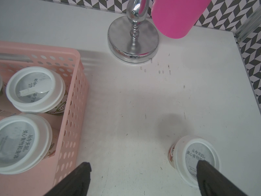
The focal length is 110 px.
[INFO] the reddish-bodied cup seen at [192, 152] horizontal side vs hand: right
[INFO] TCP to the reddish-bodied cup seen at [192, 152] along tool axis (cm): 6.6
